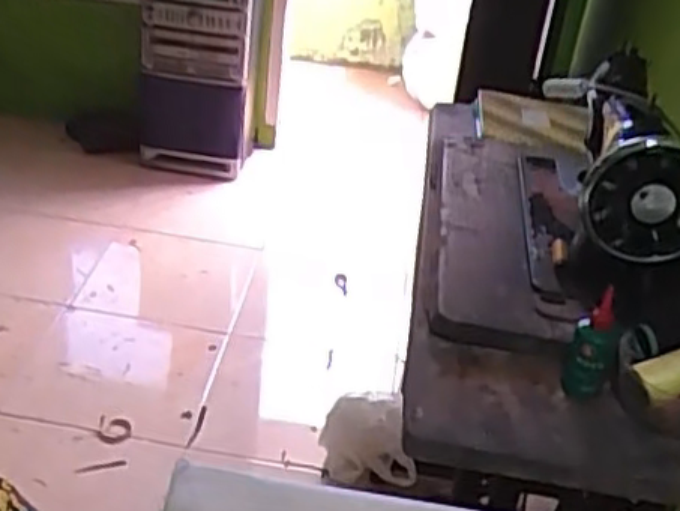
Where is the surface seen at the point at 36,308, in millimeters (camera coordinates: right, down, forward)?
(-767, 135, 2319)

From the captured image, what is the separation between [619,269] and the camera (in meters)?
1.008

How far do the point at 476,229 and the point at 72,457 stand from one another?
107.6 centimetres

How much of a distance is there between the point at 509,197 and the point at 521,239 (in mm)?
97

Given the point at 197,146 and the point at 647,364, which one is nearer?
the point at 647,364

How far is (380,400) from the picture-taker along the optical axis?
178.3 cm

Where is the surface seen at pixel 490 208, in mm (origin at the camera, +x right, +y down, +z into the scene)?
(198, -62, 1235)

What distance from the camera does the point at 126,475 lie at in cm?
183.4

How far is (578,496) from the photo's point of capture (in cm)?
87.3

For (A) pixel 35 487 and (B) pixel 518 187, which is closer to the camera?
(B) pixel 518 187

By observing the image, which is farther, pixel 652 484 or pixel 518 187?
pixel 518 187

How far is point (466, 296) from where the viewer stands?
3.543 ft

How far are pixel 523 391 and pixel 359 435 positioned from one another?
0.897 metres

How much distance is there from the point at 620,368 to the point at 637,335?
0.043 meters

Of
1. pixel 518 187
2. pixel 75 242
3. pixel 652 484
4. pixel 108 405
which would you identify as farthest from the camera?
pixel 75 242

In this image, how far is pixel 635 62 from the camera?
1200 millimetres

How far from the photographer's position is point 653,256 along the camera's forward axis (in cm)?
99.4

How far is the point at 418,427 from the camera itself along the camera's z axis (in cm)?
89.2

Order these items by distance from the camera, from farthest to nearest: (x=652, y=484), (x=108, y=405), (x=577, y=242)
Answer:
(x=108, y=405) > (x=577, y=242) > (x=652, y=484)

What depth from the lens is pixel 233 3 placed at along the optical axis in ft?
9.068

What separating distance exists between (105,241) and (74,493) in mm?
1010

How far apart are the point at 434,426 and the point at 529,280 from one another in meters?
0.275

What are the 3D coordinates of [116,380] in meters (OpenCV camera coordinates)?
(-0.525, 0.294, 2.158)
